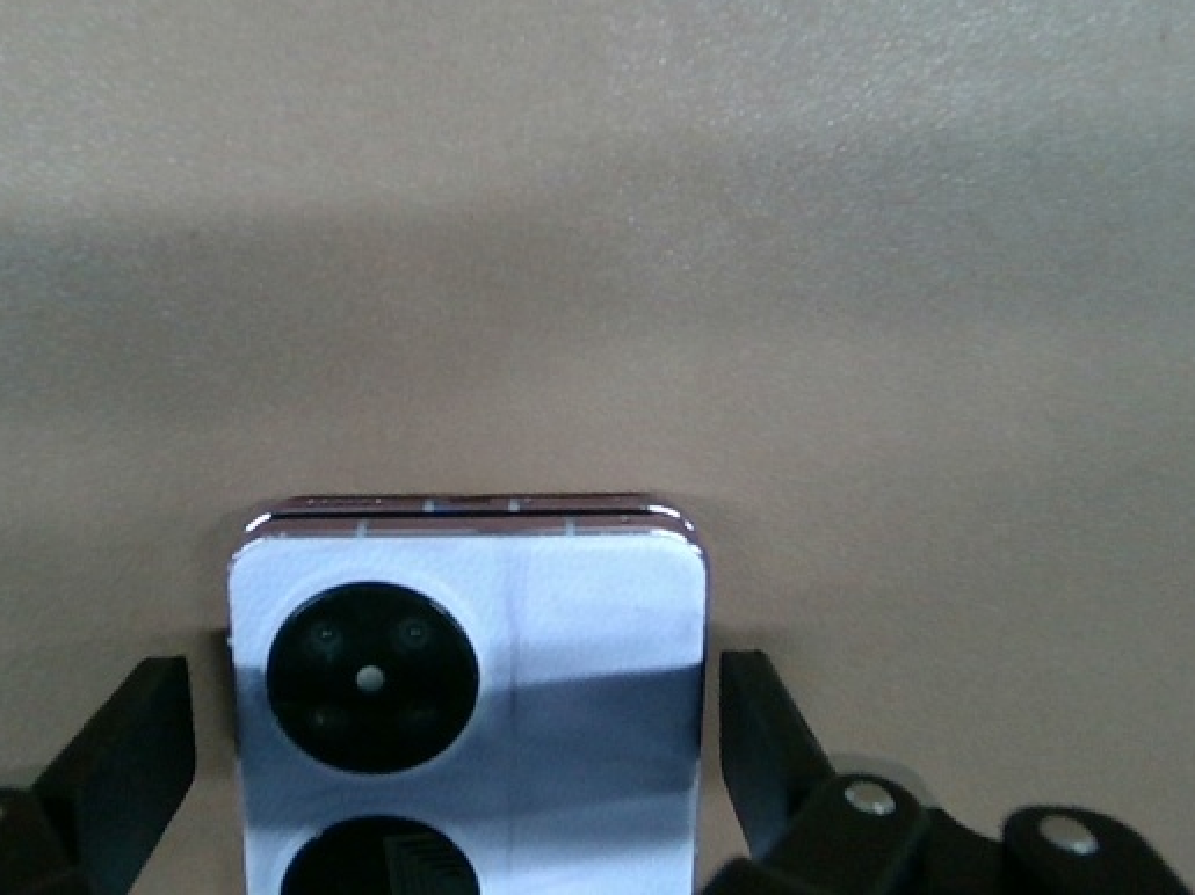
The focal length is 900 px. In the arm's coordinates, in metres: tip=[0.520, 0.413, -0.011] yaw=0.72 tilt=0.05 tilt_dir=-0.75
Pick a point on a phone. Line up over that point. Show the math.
Phone: pixel (472, 668)
Where the gripper would land: (457, 668)
Error right in the picture ≈ 0.004 m
Error up in the picture ≈ 0.015 m
Picture right, in the arm's axes = (cos(yaw), sin(yaw)) = (cos(0.72), sin(0.72)) = (0.752, 0.659)
Picture up, in the arm's axes = (-sin(yaw), cos(yaw)) = (-0.659, 0.752)
Move = error right · picture right + error up · picture up = 0.004 · (0.752, 0.659) + 0.015 · (-0.659, 0.752) = (-0.007, 0.014) m
New position = tip + move = (0.520, 0.413) + (-0.007, 0.014) = (0.513, 0.427) m
Distance to move = √((-0.007)² + 0.014²) = 0.016 m
Already lined up (within 0.02 m)? 0.016 < 0.02, so yes
